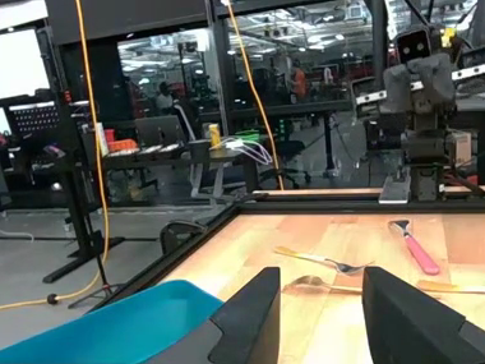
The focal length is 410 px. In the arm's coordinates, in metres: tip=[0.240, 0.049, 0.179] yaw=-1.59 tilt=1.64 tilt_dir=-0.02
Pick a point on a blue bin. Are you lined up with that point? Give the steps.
Blue bin: pixel (126, 332)
Spot straight below the gripper: below the picture
Gap right in the picture ≈ -0.186 m
Gap up in the picture ≈ 0.271 m
Picture right, in the arm's axes = (cos(yaw), sin(yaw)) = (cos(-1.59), sin(-1.59)) = (-0.019, -1.000)
Picture up, in the arm's axes = (-sin(yaw), cos(yaw)) = (1.000, -0.019)
Move = gap right × picture right + gap up × picture up = -0.186 × (-0.019, -1.000) + 0.271 × (1.000, -0.019) = (0.275, 0.181) m
New position = tip + move = (0.240, 0.049) + (0.275, 0.181) = (0.515, 0.230) m
Length of the move = √(0.275² + 0.181²) = 0.329 m
Lined up (within 0.02 m)? 0.329 ≥ 0.02, so no
